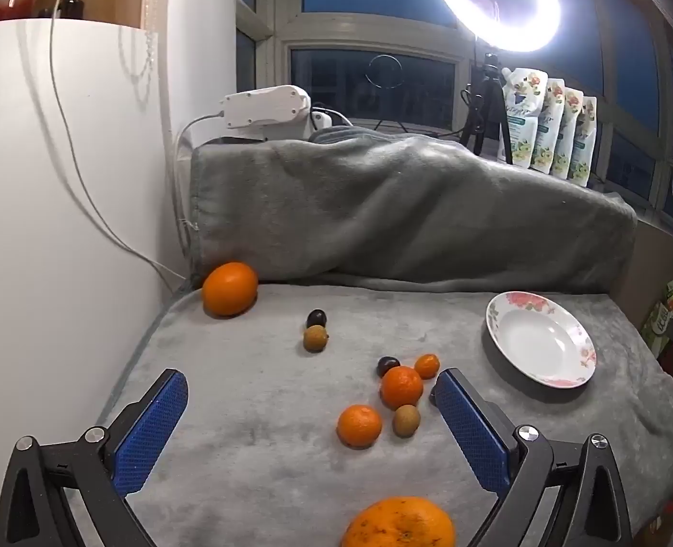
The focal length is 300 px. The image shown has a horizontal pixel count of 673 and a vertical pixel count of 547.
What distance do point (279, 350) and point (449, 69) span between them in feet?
3.953

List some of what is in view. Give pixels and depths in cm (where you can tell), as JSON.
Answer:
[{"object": "kumquat", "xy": [427, 365], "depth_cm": 28.1}, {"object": "grey blanket", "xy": [246, 446], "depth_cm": 20.7}, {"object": "large orange", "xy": [229, 288], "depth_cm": 34.1}, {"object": "empty floral plate", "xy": [577, 350]}]

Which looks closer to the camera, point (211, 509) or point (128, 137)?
point (211, 509)

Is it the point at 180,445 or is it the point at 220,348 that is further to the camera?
the point at 220,348

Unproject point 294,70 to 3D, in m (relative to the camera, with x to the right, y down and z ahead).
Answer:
(-0.142, -0.781, 0.928)

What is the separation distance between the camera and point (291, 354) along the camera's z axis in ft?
1.010

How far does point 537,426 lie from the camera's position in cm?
21.7

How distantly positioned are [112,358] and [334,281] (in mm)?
312

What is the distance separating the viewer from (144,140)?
0.933 feet

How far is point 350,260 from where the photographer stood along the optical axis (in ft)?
1.360

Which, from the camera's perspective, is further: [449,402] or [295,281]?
[295,281]

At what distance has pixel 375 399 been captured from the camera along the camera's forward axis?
261 millimetres

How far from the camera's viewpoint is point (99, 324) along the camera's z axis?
22.7 cm

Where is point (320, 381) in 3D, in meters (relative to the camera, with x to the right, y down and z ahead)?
(-0.015, 0.107, 0.278)

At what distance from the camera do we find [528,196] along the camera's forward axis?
356mm

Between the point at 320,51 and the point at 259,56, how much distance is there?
0.233 metres

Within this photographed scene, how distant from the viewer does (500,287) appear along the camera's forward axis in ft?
1.429

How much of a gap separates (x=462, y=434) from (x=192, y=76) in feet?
1.762
